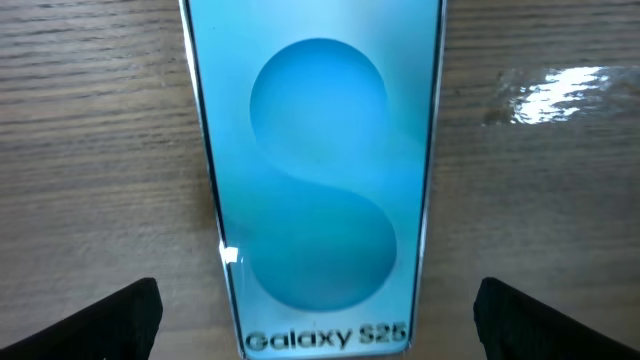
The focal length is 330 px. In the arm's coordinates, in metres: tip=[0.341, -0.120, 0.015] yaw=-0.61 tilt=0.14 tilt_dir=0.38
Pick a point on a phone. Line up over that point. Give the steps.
Phone: pixel (316, 70)
Going straight down, the gripper lands at: (313, 258)
Gap right in the picture ≈ 0.000 m
Gap up in the picture ≈ 0.062 m
Picture right, in the arm's axes = (cos(yaw), sin(yaw)) = (cos(-0.61), sin(-0.61)) = (0.820, -0.573)
Picture up, in the arm's axes = (-sin(yaw), cos(yaw)) = (0.573, 0.820)
Move = gap right * picture right + gap up * picture up = 0.000 * (0.820, -0.573) + 0.062 * (0.573, 0.820) = (0.036, 0.051) m
New position = tip + move = (0.341, -0.120) + (0.036, 0.051) = (0.377, -0.069) m
Length of the move = sqrt(0.036^2 + 0.051^2) = 0.062 m
Lined up before moving (within 0.02 m)? 0.062 >= 0.02, so no
